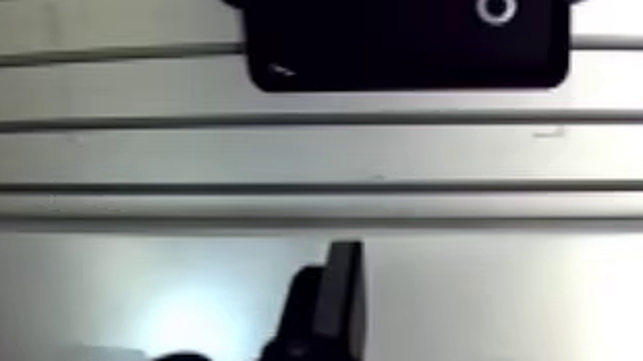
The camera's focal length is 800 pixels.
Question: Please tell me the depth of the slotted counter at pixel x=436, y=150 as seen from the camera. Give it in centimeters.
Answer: 52.5 cm

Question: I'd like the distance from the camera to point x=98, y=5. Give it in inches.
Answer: 20.2 in

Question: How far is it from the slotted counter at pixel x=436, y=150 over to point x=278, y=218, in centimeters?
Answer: 12.2 cm

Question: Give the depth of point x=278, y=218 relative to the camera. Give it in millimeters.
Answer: 562 mm

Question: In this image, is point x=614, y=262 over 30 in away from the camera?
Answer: no

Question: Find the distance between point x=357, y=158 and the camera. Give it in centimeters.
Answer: 53.5 cm

